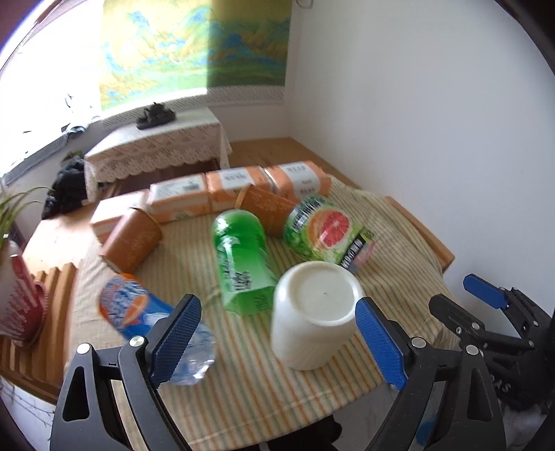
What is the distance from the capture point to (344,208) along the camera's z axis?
0.40m

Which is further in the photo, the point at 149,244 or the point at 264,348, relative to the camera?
the point at 149,244

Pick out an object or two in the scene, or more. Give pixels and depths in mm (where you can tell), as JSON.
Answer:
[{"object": "blue-and-orange bottle", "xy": [139, 309], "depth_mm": 156}, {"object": "grapefruit-label bottle", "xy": [323, 229], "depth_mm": 241}, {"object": "cream cup", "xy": [312, 312], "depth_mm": 141}, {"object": "green bottle", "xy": [241, 264], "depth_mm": 216}, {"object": "slatted wooden board", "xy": [52, 312]}, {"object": "red-and-white cup", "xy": [21, 305]}]

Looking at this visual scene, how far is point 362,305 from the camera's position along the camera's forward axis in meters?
0.10

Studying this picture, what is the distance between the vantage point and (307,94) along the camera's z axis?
4.393 feet

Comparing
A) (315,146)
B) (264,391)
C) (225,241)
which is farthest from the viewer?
(315,146)

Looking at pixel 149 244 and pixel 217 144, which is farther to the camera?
pixel 217 144

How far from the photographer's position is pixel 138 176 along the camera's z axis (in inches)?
39.87

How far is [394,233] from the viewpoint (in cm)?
35.0

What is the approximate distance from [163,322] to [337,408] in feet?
0.62

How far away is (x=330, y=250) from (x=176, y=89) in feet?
5.36

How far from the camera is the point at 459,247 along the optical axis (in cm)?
63.6

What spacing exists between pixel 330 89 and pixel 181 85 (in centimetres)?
104.9

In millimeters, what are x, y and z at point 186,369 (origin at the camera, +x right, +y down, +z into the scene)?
(-74, 106, 135)

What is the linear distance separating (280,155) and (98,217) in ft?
4.29

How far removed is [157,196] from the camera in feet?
1.07

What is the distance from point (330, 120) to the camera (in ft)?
3.99

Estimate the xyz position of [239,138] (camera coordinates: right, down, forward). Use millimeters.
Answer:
(-324, -810, 1625)
